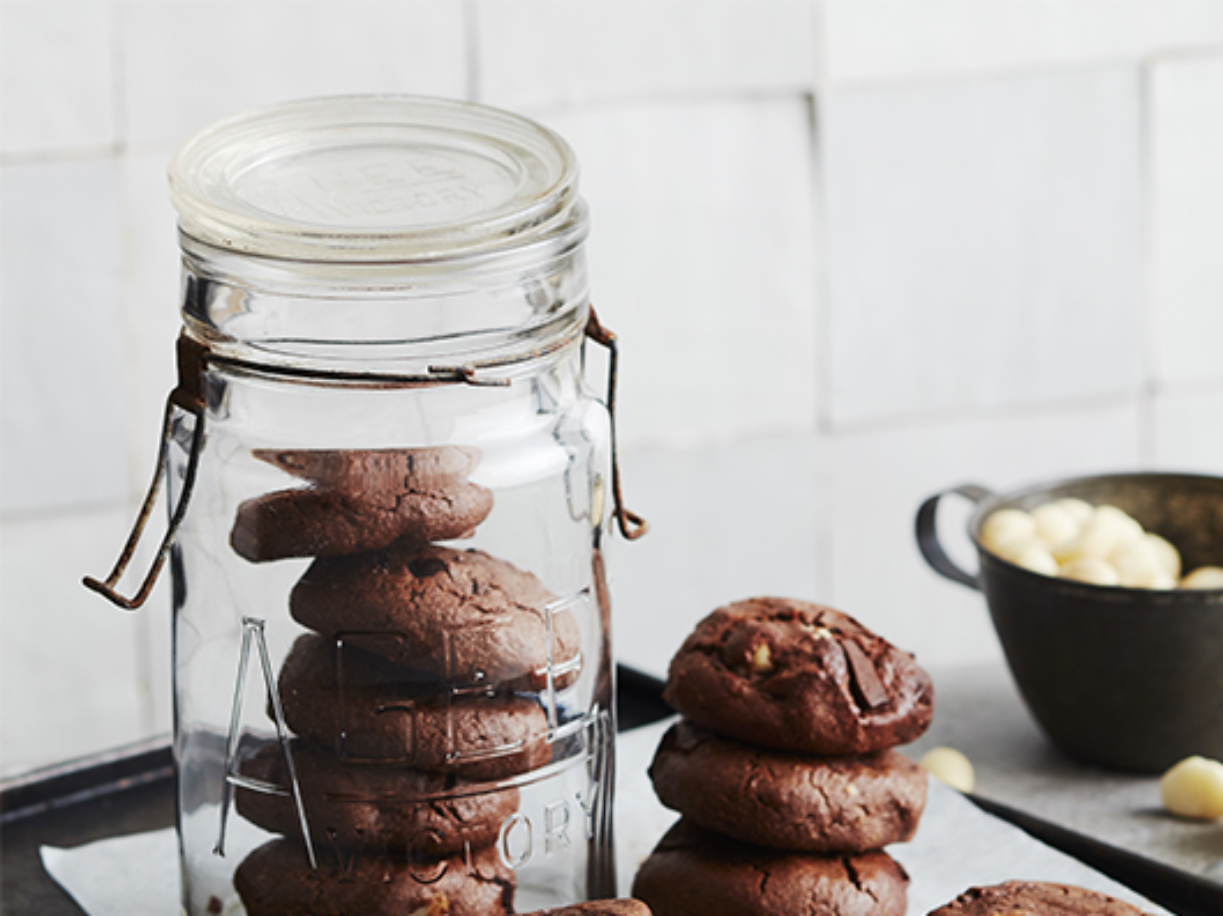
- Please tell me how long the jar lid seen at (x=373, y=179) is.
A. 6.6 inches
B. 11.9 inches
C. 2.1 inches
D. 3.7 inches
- D
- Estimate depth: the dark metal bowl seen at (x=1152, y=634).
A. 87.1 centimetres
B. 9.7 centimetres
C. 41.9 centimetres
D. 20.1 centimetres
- A
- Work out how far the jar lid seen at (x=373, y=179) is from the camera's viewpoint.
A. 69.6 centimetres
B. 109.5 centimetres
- A
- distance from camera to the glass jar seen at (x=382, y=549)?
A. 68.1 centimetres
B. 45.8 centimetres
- A
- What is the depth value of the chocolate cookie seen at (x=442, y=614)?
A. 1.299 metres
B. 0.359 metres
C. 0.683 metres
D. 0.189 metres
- C
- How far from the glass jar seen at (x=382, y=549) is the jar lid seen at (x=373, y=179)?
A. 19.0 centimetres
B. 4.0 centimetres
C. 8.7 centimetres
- C
